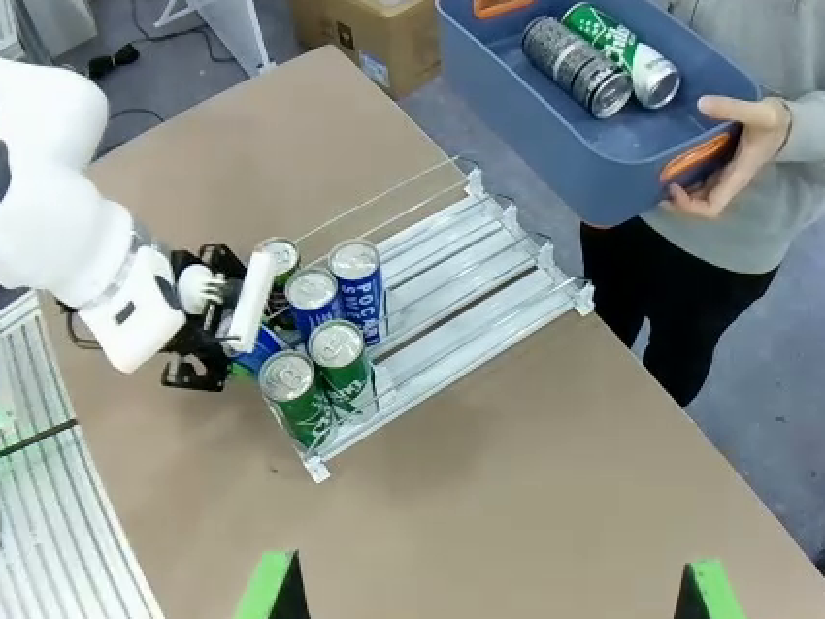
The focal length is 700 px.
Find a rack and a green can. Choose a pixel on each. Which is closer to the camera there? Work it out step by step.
Rack: pixel (472, 284), depth ≈ 83.2 cm
Green can: pixel (292, 390), depth ≈ 61.9 cm
Comparison: 61.9 < 83.2
Answer: green can
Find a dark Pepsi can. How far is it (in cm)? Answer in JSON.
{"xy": [356, 259], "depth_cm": 68.2}
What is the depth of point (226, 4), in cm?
205.9
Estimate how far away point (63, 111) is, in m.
0.446
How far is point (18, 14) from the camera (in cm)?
164.2
